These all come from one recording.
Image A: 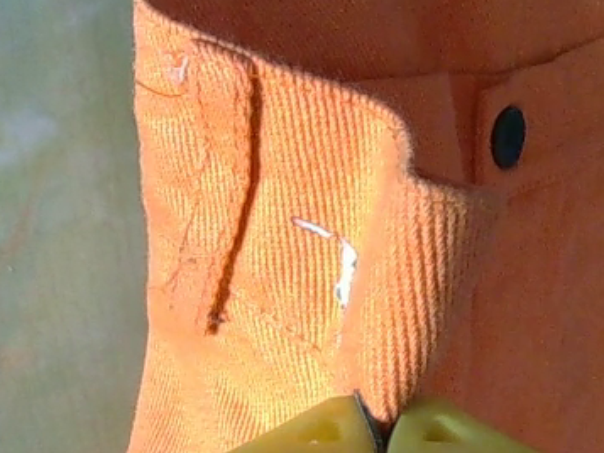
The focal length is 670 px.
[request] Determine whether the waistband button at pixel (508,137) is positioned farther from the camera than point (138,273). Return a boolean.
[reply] true
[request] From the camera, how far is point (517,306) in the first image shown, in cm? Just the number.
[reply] 23.1
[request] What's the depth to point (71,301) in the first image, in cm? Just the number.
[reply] 16.8
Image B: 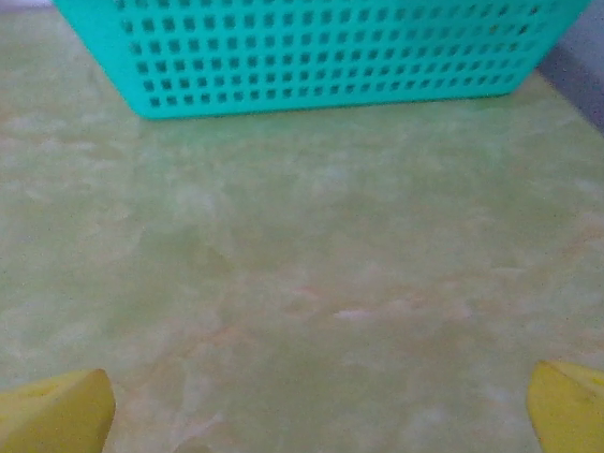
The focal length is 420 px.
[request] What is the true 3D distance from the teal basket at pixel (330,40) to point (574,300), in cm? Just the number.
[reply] 18.9
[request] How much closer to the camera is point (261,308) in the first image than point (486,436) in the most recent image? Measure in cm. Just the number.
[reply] 2.8
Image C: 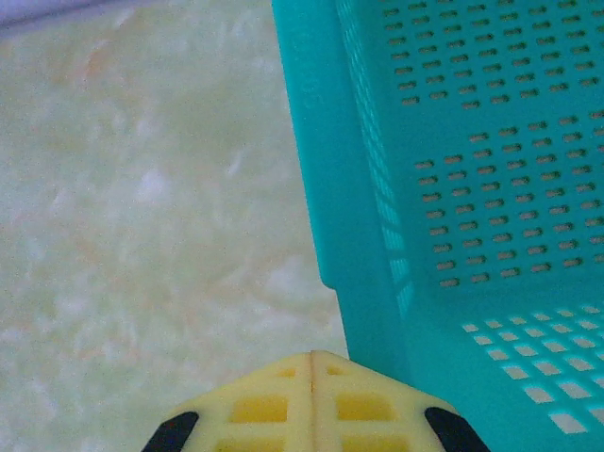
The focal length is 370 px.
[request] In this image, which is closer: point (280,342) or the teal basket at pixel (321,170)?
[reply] teal basket at pixel (321,170)
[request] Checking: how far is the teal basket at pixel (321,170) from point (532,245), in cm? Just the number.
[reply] 13.7
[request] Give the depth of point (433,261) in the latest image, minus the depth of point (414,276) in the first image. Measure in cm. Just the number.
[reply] 8.9
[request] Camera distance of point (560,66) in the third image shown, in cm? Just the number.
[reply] 17.8
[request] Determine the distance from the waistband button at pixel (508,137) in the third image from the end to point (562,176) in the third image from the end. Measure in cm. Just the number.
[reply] 3.5
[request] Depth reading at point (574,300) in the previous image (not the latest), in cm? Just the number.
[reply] 19.7
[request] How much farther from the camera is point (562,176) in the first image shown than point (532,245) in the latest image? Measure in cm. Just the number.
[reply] 5.3
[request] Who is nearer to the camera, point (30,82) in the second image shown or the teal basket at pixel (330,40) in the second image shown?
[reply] teal basket at pixel (330,40) in the second image shown
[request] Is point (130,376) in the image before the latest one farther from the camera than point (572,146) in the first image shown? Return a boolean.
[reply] false
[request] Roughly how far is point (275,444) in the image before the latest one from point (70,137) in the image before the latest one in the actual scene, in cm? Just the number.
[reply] 23.0
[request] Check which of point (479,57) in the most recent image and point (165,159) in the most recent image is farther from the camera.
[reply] point (165,159) in the most recent image
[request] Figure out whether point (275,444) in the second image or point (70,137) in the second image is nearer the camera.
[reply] point (275,444) in the second image
